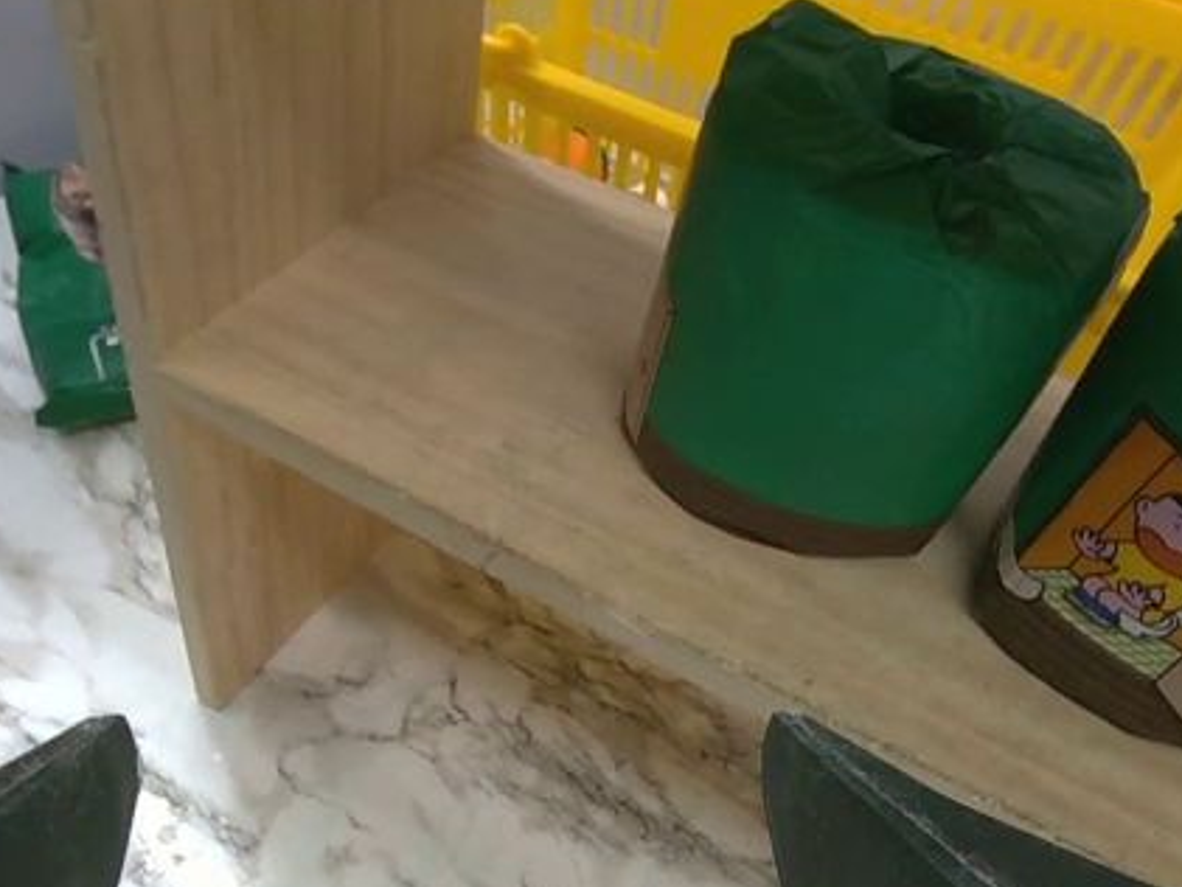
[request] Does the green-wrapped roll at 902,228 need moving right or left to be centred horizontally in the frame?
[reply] left
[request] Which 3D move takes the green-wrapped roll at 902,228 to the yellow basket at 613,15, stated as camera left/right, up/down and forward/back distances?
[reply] left: 0.8 centimetres / up: 31.5 centimetres / forward: 50.1 centimetres
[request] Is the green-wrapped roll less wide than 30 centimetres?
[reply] yes
